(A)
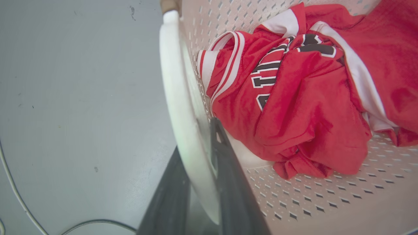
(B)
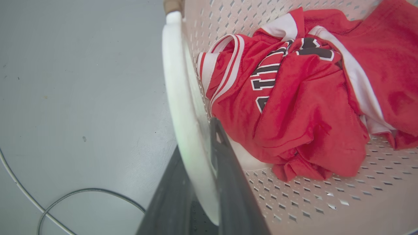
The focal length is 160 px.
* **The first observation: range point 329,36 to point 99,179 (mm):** 507
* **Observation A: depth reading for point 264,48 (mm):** 220
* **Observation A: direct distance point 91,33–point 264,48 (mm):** 454
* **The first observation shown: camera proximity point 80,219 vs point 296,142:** point 296,142
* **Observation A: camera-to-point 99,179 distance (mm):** 354
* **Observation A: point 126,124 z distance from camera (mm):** 365
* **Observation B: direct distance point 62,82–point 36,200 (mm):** 296
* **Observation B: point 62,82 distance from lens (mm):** 316
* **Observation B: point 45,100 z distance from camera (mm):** 323
